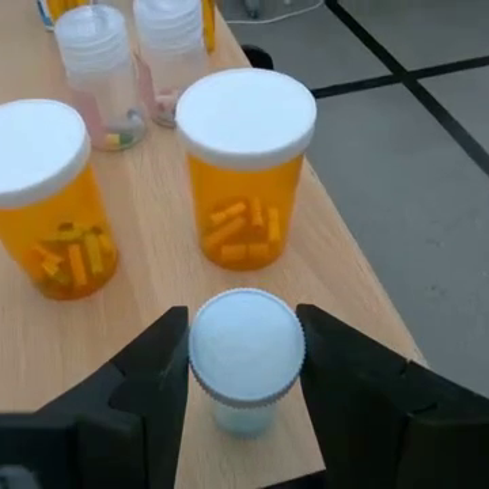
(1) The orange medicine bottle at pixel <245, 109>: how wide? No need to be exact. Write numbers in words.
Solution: thirty-eight millimetres
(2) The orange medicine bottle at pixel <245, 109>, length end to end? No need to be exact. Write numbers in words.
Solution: seventy-four millimetres
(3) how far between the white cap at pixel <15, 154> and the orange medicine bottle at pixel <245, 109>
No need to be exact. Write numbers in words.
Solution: seventy-two millimetres
